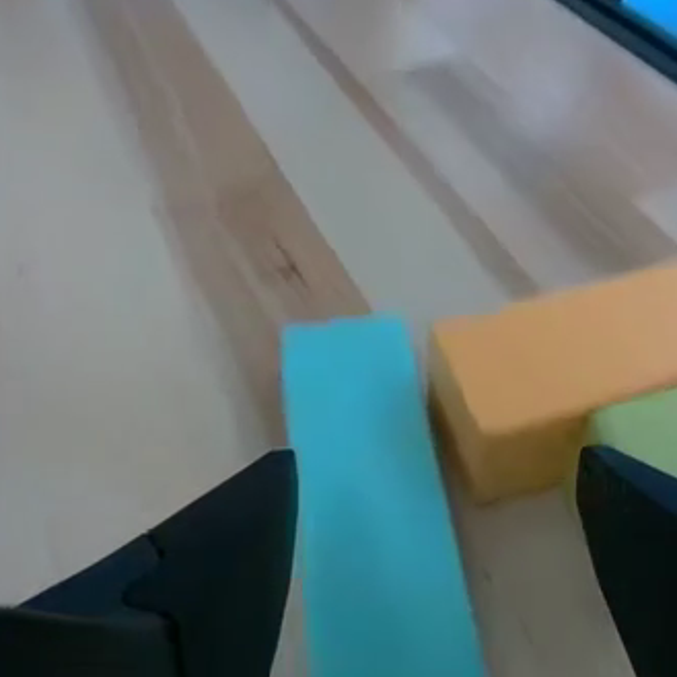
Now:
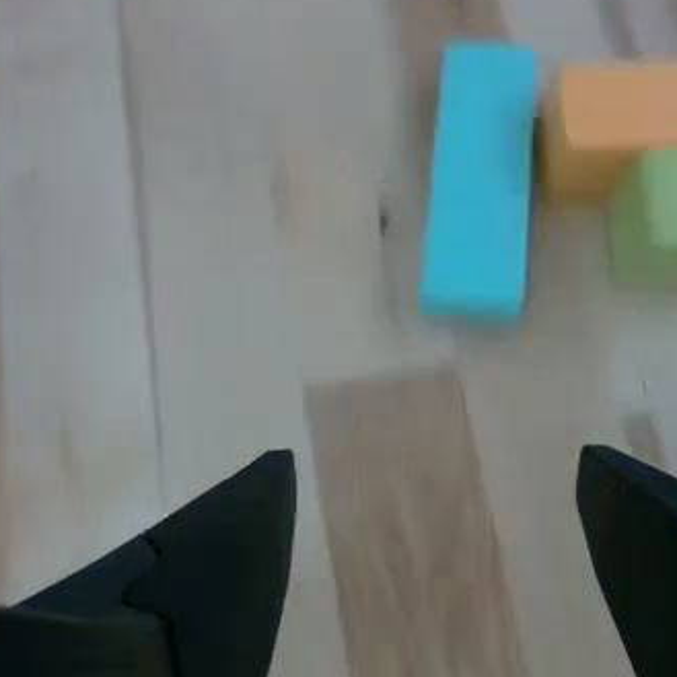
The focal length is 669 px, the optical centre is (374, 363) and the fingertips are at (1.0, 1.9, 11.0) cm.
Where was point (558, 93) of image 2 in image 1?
[442, 358]
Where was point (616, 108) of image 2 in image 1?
[532, 361]
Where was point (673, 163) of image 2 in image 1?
[647, 416]
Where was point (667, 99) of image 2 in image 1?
[598, 331]
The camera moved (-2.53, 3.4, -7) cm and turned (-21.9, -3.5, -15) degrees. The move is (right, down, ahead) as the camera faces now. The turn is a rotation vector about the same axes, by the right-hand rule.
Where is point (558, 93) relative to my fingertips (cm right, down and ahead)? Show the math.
Match in image 1: (442, 358)
Lens distortion: small
Corrected for the turn = (442, 358) rotated by (21.9, 3.5, 15) degrees = (525, 116)
Parallax in x = 525 − 558 = -33 px
Pixels from centre = 525 − 374 = 151 px
Depth = (focal length × move right − pixels from centre × move ahead) / parallax = (669 × (-2.53) − 151 × (-7)) / (-33) = (-1692.57 − (-1057)) / (-33) = -635.57 / (-33) = 19.3 cm
Right of the camera = (x − centre x) × depth / focal length = (558 − 374) × 19.3 / 669 = 5.3 cm
Down from the camera = (y − centre y) × depth / focal length = (93 − 363) × 19.3 / 669 = -7.8 cm
From the fingertips = (right, down, depth) − fingertips = (5.3, -7.8, 19.3) − (1.0, 1.9, 11.0) = (4.3, -9.7, 8.3) cm
Between the fingers? no
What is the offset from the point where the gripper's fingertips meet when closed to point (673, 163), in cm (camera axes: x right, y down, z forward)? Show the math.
Match in image 1: (647, 416)
Lens distortion: small
Corrected for the turn = (647, 416) rotated by (21.9, 3.5, 15) degrees = (713, 235)
Parallax in y = 235 − 163 = 72 px
Pixels from centre = 235 − 363 = -128 px
Depth = (focal length × move down − pixels from centre × move ahead) / parallax = (669 × 3.4 − (-128) × (-7)) / 72 = (2274.6 − 896) / 72 = 1378.6 / 72 = 19.1 cm
Right of the camera = (x − centre x) × depth / focal length = (673 − 374) × 19.1 / 669 = 8.5 cm
Down from the camera = (y − centre y) × depth / focal length = (163 − 363) × 19.1 / 669 = -5.7 cm
From the fingertips = (right, down, depth) − fingertips = (8.5, -5.7, 19.1) − (1.0, 1.9, 11.0) = (7.5, -7.6, 8.1) cm
Between the fingers? no
